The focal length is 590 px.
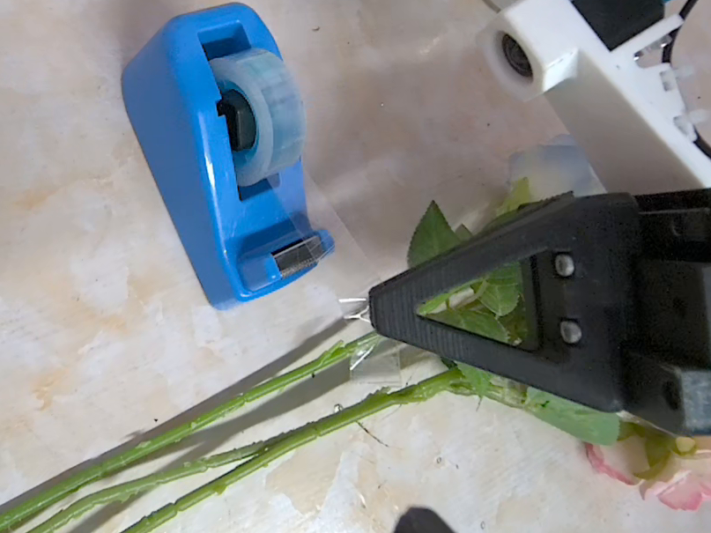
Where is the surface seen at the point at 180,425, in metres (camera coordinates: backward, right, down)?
(-0.249, -0.075, 0.064)

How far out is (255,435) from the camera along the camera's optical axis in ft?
0.891

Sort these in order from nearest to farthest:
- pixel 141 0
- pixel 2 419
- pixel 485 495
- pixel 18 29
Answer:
pixel 2 419 → pixel 18 29 → pixel 141 0 → pixel 485 495

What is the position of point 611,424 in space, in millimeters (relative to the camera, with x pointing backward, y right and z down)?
(-341, 114, 69)

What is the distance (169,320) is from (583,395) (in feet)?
0.502

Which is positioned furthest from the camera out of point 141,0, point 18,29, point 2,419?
point 141,0

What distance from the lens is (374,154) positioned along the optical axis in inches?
13.46

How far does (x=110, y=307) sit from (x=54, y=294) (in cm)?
2.5

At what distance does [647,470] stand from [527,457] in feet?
0.183

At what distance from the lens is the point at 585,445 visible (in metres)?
0.406

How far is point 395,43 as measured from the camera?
367 mm

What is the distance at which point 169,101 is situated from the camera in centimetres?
22.7

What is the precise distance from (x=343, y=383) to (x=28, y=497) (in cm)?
15.4

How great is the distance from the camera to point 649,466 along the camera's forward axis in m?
0.374

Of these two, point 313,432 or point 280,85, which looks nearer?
point 280,85

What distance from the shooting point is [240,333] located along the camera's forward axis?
274 mm

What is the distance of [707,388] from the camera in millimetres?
206

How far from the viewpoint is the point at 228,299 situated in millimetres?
254

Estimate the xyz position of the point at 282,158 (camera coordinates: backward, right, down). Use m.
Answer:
(-0.243, -0.030, -0.042)

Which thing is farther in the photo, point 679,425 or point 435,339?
point 435,339

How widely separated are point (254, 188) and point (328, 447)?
122 mm

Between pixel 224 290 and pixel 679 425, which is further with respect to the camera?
pixel 224 290

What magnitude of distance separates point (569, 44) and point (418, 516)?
178mm
